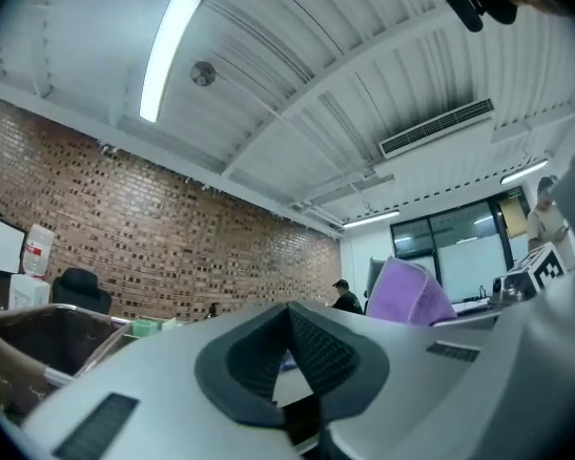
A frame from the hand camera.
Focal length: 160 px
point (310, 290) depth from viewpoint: 4.22 m
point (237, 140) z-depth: 2.55 m
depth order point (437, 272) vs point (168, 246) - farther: point (437, 272)
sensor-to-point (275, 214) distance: 3.96 m
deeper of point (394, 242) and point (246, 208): point (394, 242)
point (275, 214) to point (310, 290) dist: 2.28 m
